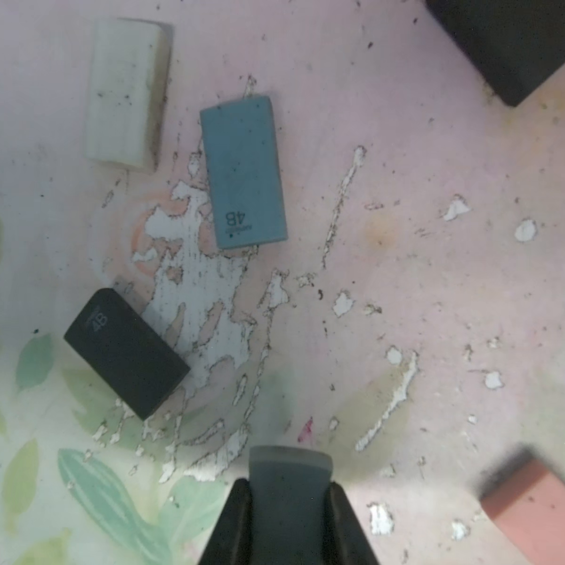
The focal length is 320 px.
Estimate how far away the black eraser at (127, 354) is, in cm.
11.4
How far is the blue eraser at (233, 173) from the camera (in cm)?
11.0
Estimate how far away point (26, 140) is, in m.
0.126
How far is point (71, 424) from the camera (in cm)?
13.3
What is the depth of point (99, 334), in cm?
11.8
